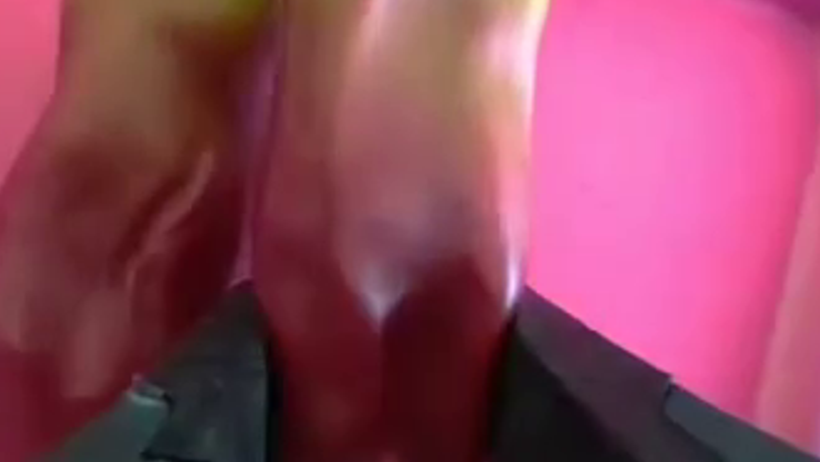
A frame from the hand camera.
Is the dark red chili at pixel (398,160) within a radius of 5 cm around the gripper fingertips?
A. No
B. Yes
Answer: B
